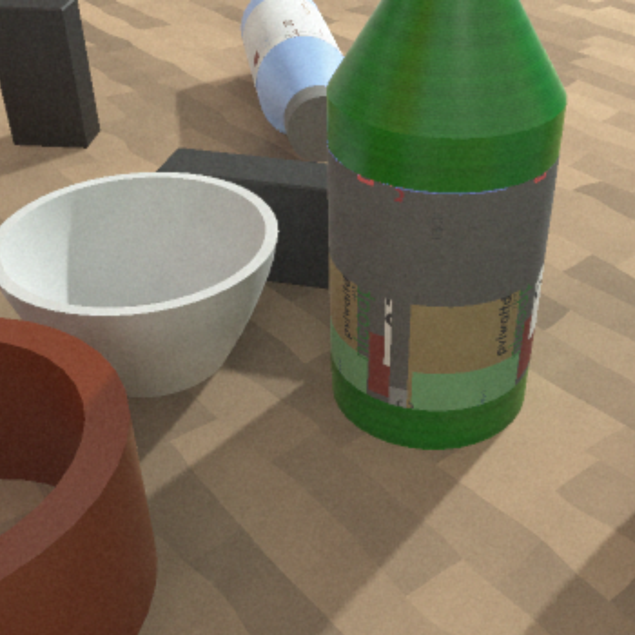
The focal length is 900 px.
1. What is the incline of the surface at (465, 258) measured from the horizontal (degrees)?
90
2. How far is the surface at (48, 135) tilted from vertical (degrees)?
0
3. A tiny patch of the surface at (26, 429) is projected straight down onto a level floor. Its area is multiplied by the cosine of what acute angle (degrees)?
90
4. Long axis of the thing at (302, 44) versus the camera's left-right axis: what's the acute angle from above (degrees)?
81
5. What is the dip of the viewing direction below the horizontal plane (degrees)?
35
